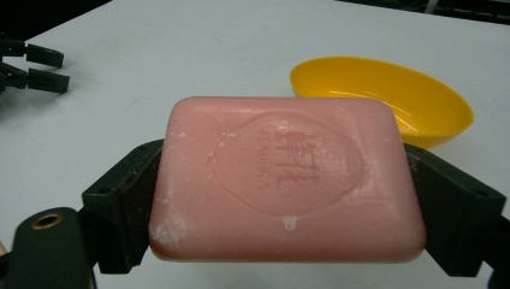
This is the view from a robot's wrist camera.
how wide is the soap, more than 1 inch? Write 1 for yes and 0 for no. 1
How long is the soap, as best you can tell? 2.9 inches
What's the 3D distance the soap located at column 285, row 188 to the yellow dish located at column 432, row 111? 6.9 inches
How far off is the yellow dish from whoever took this picture? 7.5 inches
If I'm looking through this camera, how far away is the soap? 2.8 inches
